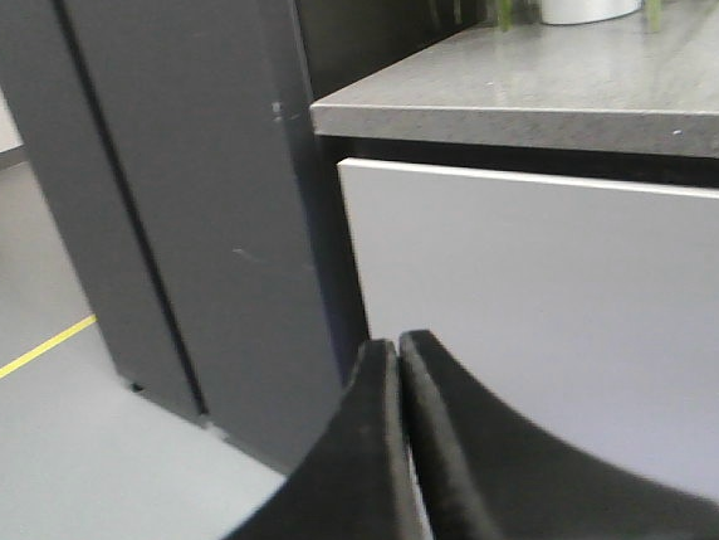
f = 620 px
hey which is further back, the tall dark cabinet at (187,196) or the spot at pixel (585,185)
The tall dark cabinet at (187,196).

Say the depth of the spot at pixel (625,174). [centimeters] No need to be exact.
57 cm.

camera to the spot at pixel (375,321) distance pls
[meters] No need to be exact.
0.87 m.

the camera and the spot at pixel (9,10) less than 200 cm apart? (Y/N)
Y.

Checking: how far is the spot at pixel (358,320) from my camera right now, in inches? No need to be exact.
40 in.

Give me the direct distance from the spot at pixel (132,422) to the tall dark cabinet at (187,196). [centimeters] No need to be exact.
79 cm.

